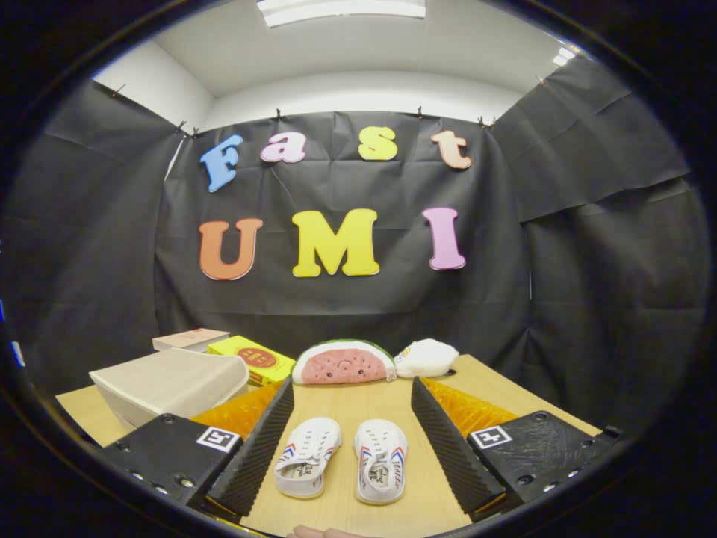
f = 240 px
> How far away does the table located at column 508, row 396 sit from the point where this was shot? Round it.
42 centimeters
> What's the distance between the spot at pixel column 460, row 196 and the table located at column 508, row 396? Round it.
96 centimeters
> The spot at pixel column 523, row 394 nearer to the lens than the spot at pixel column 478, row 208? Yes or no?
yes
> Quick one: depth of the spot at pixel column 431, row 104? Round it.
114 centimeters
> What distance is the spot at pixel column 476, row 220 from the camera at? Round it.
101 centimeters
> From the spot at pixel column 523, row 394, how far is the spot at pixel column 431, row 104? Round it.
174 centimeters
